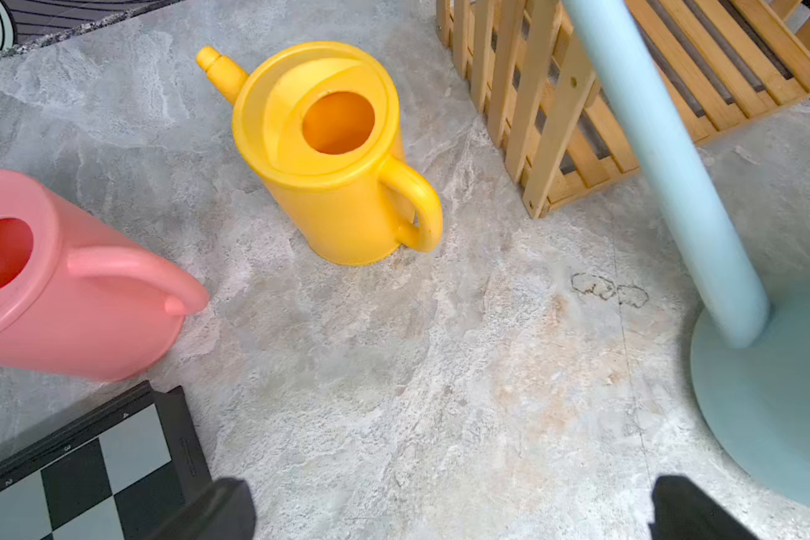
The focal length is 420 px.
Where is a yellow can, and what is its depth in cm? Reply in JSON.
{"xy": [338, 158], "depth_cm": 22.7}
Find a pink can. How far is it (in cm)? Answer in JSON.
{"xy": [22, 281], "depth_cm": 20.5}
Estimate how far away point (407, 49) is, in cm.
40.2
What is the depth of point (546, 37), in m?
0.226
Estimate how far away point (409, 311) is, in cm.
31.7
